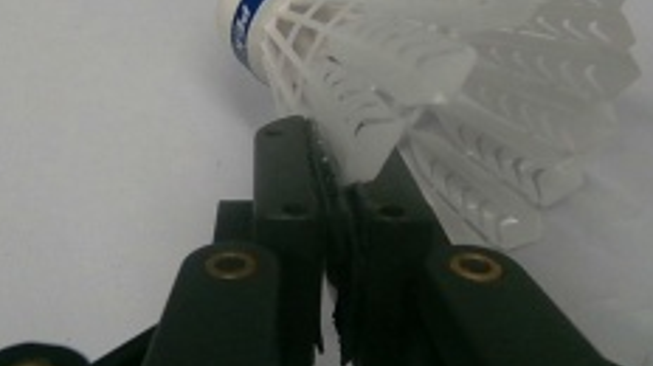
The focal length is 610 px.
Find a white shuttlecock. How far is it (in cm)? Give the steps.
Position in the image: (508, 102)
Opposite edges: (275, 96), (612, 114)
Size in the image = sqrt((612 - 275)^2 + (114 - 96)^2) = 337 px
True size ≈ 6.2 cm
Distance from the camera = focal length * true size / size in the image = 610 * 6.2 / 337 = 11.2 cm
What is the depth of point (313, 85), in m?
0.111
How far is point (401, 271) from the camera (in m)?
0.078
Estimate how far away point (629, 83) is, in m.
0.120
